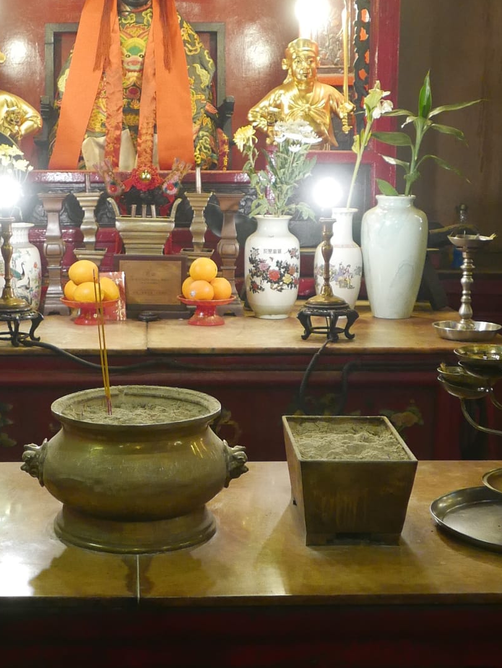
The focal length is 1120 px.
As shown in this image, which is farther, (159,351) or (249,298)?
(249,298)

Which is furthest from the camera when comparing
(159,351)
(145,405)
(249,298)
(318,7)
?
(318,7)

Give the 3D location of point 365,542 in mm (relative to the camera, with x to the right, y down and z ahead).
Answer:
(197, 365, 1962)

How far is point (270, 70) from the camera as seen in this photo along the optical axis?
492 cm

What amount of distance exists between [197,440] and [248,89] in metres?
3.25

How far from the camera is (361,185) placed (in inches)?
177

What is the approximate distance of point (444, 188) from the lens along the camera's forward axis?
16.9 ft

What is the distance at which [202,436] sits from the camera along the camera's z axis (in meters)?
1.91

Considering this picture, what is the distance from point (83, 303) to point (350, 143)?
4.72 ft

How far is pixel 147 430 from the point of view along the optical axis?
70.8 inches

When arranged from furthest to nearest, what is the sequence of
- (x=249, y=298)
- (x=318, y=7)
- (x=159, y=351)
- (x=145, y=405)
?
(x=318, y=7) → (x=249, y=298) → (x=159, y=351) → (x=145, y=405)

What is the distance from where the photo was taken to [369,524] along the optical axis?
6.35ft

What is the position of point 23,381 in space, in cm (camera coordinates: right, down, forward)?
(-70, 15, 336)

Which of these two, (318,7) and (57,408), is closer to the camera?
(57,408)

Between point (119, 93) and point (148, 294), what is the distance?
1140 millimetres

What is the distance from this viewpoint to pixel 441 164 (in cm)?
505

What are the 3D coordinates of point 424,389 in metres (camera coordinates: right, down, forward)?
(0.53, 0.17, 3.49)

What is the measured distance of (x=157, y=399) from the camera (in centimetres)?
205

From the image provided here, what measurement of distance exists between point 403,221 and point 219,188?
3.49 feet

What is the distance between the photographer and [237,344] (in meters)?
3.44

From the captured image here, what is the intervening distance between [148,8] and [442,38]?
1337 mm

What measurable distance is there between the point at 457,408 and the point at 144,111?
75.8 inches
